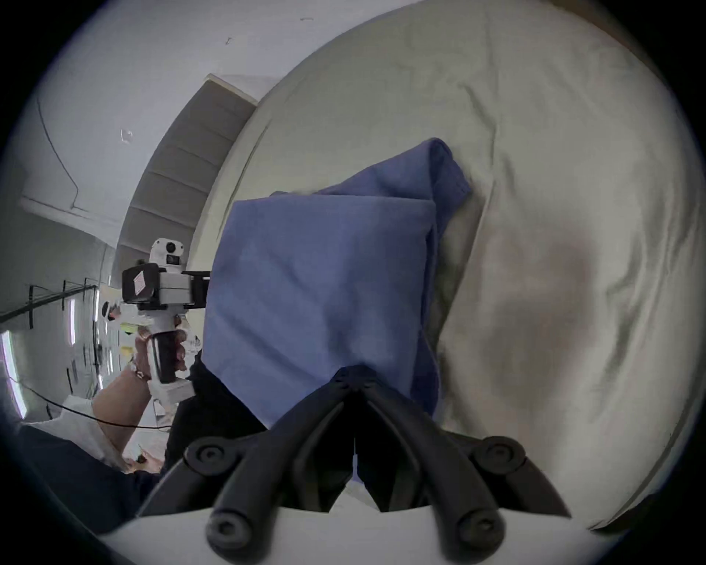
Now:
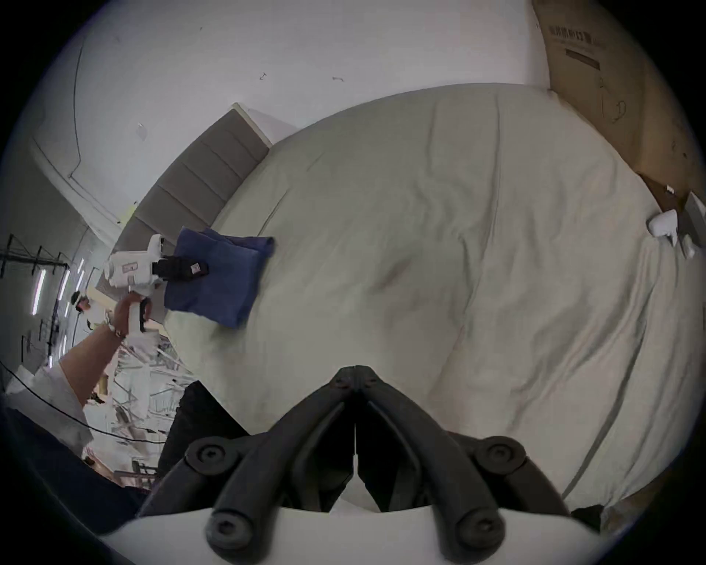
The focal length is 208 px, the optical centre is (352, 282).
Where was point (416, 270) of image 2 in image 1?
[403, 127]
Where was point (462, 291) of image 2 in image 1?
[477, 133]
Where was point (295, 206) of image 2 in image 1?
[273, 134]
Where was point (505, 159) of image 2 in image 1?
[497, 27]
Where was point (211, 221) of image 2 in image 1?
[210, 189]
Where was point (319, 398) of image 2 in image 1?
on the gripper
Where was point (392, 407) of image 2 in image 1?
on the gripper
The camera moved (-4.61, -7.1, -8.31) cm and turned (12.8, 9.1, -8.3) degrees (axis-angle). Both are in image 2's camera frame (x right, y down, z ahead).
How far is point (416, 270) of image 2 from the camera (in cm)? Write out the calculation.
Match in image 1: (403, 127)
Lens distortion: too large to triangulate
Depth by eye ≈ 24.9 cm
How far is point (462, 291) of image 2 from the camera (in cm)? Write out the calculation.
Match in image 1: (477, 133)
Lens distortion: too large to triangulate
Depth by eye ≈ 21.1 cm
